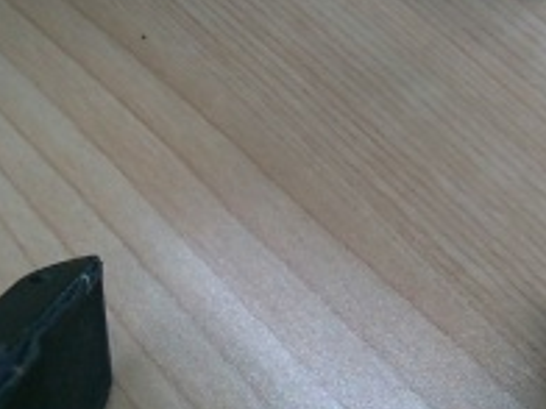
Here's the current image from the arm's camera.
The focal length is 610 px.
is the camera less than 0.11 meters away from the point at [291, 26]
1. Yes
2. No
2
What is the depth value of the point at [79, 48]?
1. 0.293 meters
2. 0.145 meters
2
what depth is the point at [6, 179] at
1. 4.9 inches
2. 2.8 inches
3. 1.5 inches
1
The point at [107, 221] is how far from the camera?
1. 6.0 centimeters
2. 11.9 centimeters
2
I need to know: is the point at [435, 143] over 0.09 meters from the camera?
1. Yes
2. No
1
